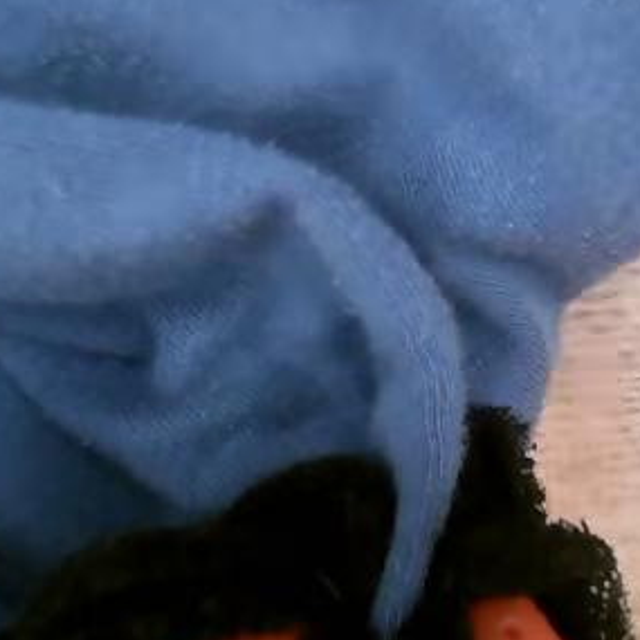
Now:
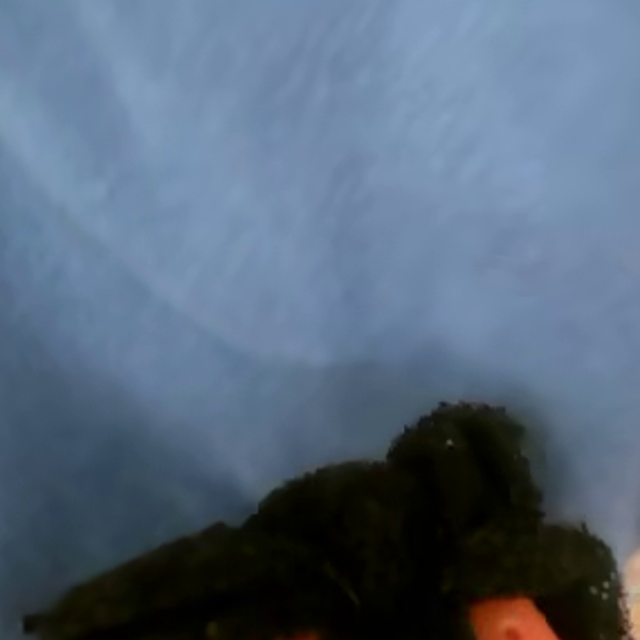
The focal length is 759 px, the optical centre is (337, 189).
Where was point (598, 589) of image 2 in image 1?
on the gripper
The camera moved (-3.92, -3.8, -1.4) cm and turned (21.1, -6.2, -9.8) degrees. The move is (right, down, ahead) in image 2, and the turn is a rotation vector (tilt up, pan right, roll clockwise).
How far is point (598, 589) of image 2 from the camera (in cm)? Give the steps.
In image 1: it moves with the camera, so can't triangulate
Depth ≈ 7.9 cm
